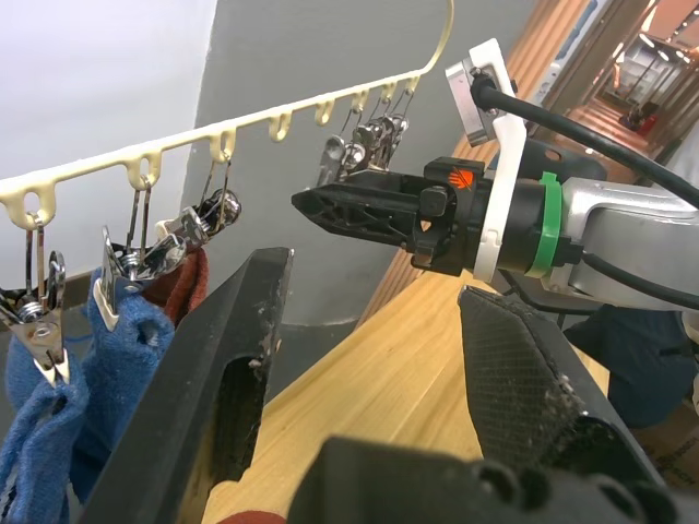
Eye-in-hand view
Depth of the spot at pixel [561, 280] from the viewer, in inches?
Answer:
about 8.7in
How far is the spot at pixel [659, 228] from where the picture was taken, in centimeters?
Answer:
about 19.1cm
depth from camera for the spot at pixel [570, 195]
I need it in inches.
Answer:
about 8.3in
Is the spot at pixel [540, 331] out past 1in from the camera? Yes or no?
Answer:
yes
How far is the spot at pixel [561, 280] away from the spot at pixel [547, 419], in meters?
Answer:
about 0.175m
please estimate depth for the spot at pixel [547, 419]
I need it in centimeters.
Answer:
about 6.5cm
